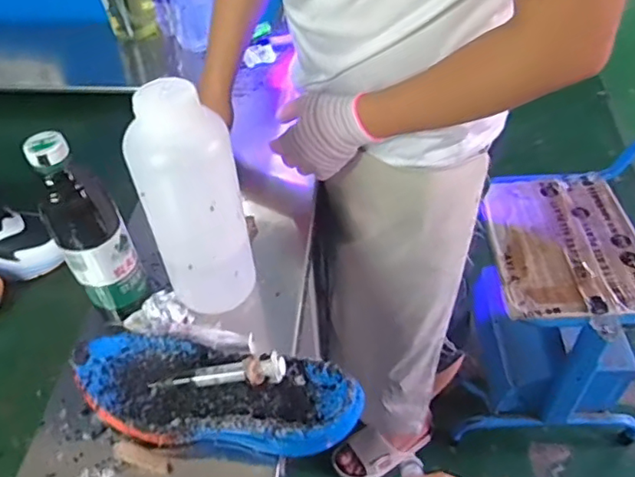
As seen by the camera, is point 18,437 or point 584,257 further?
point 584,257

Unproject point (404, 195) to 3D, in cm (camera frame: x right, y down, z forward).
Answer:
(11.3, -5.6, 74.3)

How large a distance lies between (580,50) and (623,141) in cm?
171.8

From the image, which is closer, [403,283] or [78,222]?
[78,222]

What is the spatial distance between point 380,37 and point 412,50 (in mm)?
35

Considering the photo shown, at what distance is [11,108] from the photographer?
39.73 inches

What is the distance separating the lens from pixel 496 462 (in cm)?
121.6

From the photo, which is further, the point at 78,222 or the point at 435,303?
the point at 435,303

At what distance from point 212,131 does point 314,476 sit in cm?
90.0

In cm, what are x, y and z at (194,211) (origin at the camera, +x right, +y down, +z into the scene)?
(-11.1, -2.4, 51.5)

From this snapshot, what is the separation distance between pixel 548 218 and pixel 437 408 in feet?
1.610

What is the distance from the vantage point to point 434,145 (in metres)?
0.658

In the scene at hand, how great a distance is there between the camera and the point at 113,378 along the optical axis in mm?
544

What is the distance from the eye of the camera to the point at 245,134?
0.959m

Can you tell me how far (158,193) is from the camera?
50.7cm

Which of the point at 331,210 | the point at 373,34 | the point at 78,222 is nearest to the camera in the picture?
the point at 78,222

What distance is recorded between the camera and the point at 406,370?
3.077 ft

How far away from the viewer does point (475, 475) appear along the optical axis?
3.976 feet

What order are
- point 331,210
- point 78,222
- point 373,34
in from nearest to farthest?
point 78,222 < point 373,34 < point 331,210

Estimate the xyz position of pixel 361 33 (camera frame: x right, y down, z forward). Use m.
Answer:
(0.046, -0.211, 0.594)

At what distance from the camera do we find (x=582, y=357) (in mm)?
1052

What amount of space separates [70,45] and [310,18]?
2.771 feet

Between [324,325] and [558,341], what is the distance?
1.594 feet
